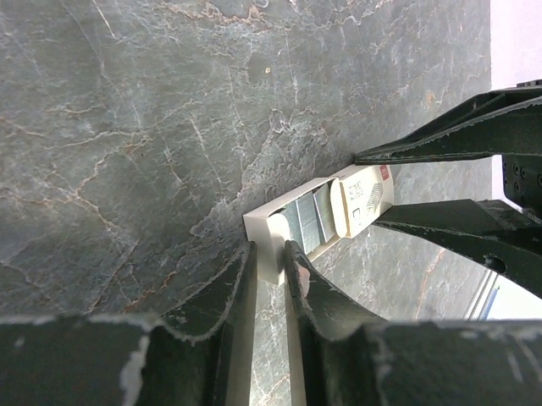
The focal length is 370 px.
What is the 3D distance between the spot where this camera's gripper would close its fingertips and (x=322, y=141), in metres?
0.072

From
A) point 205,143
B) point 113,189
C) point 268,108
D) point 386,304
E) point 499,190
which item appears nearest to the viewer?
point 113,189

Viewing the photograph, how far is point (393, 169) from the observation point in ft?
0.854

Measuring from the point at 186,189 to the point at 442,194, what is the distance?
0.296 m

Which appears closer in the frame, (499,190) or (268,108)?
(268,108)

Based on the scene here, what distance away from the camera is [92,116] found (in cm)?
10.4

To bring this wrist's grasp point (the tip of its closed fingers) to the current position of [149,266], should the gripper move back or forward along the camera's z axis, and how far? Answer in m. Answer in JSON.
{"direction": "back", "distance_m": 0.030}

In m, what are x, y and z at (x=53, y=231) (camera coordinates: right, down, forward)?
(-0.058, 0.008, 0.098)

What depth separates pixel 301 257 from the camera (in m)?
0.121

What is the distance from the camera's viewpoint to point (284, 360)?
6.98 inches

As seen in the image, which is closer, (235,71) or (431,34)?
(235,71)

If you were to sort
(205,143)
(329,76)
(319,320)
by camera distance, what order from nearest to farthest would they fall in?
(319,320)
(205,143)
(329,76)

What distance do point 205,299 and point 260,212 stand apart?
0.214ft

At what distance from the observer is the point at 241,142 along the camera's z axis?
0.148 m

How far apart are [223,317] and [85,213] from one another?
55 mm

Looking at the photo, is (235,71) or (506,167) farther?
(506,167)

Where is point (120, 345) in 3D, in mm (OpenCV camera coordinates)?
(-13, 13, 32)

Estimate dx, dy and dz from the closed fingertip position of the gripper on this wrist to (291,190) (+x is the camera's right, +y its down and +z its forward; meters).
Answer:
(0.010, -0.025, 0.022)

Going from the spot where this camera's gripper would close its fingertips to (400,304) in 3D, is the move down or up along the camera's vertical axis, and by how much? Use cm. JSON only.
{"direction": "down", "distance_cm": 6.0}

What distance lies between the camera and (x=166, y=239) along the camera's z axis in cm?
12.4

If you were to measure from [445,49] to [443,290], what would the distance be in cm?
23.6

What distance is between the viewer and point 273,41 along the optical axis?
6.27 inches

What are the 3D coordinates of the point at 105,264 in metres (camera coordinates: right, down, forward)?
(-0.049, 0.018, 0.109)

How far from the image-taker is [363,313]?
7.9 cm

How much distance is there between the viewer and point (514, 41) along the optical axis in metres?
0.497

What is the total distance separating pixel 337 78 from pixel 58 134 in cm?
14.7

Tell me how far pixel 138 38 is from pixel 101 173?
0.144ft
